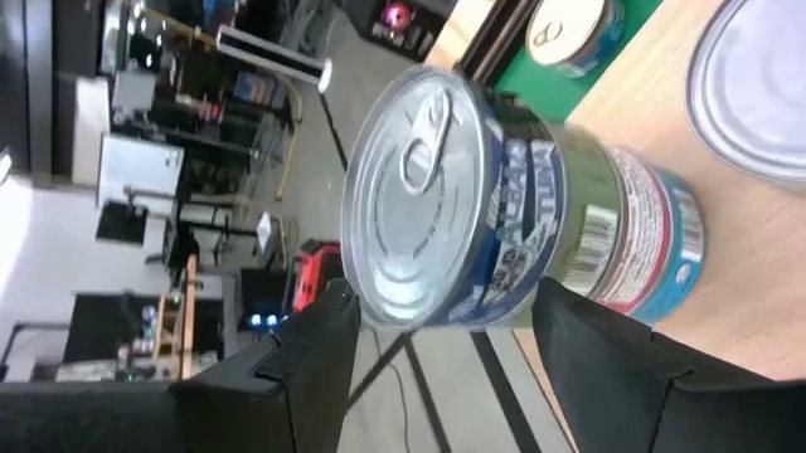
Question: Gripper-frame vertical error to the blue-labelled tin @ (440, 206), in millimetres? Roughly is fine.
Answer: up by 21 millimetres

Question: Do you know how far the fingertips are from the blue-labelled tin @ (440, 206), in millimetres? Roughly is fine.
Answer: roughly 27 millimetres

